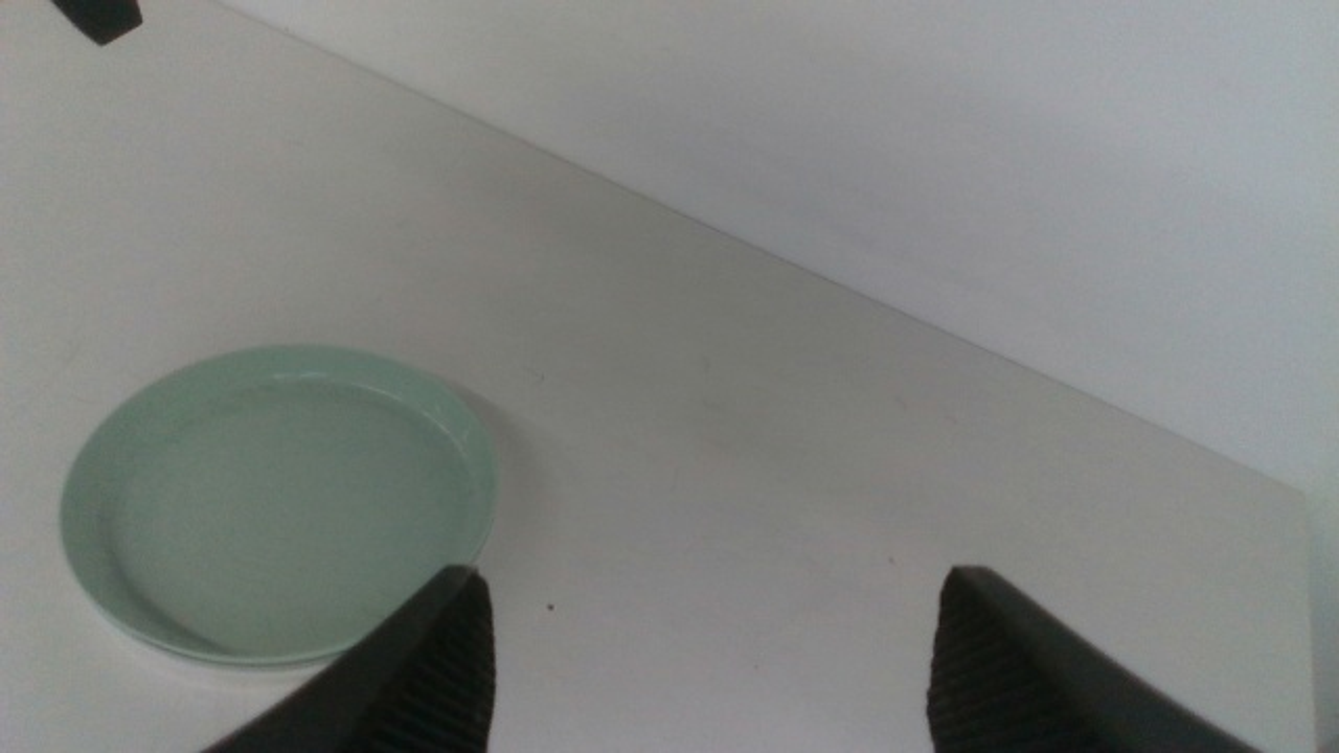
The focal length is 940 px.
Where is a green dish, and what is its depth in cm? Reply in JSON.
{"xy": [281, 484], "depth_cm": 46.4}
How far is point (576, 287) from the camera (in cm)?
62.2
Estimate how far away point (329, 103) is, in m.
0.71
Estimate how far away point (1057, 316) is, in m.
0.63
